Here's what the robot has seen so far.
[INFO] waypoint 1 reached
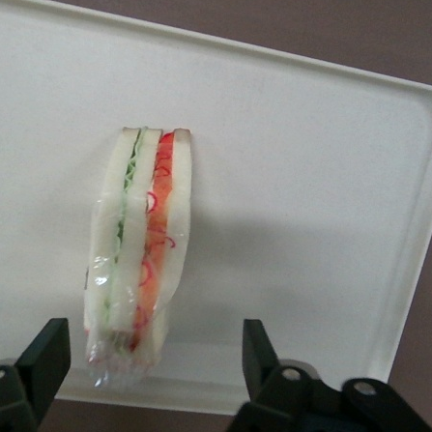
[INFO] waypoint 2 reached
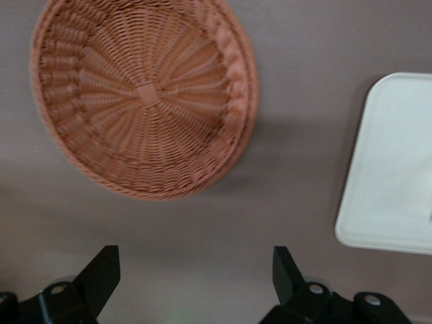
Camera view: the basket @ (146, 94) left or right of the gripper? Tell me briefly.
Left, I think.
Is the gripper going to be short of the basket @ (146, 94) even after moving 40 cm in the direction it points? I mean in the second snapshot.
no
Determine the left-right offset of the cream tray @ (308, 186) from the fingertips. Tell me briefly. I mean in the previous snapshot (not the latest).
About 10.0 cm to the right.
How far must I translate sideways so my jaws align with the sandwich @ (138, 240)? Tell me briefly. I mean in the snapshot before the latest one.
Estimate: 1.2 cm to the left.
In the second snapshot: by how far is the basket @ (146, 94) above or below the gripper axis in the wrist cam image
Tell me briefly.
About 11.6 cm up.
